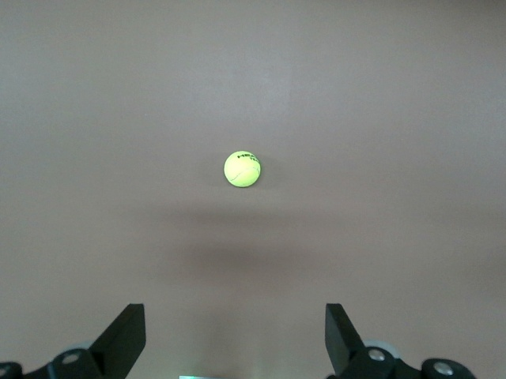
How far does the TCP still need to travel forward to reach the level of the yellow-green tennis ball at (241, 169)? 38.1 cm
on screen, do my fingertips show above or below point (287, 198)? below
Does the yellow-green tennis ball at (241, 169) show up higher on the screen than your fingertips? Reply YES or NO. YES
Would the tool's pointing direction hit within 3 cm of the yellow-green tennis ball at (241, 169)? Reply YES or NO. NO
